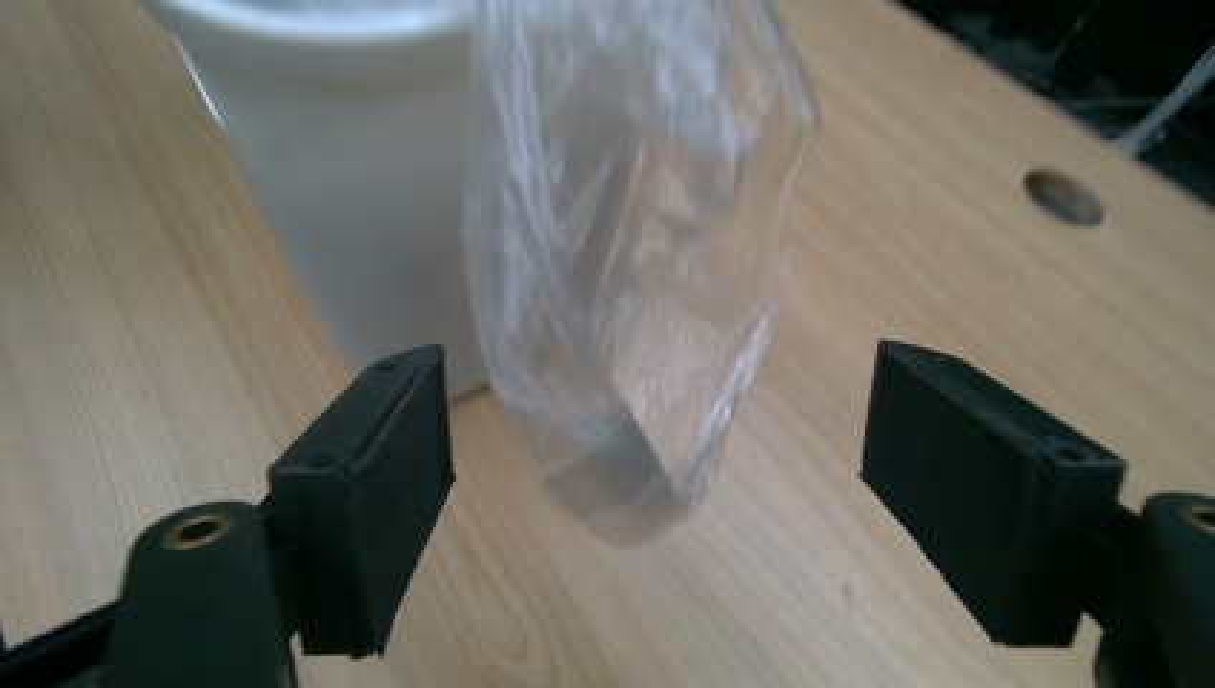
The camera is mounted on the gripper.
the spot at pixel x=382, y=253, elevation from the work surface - 91 mm
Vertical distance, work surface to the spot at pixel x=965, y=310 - 0 mm
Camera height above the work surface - 219 mm
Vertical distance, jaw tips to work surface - 124 mm
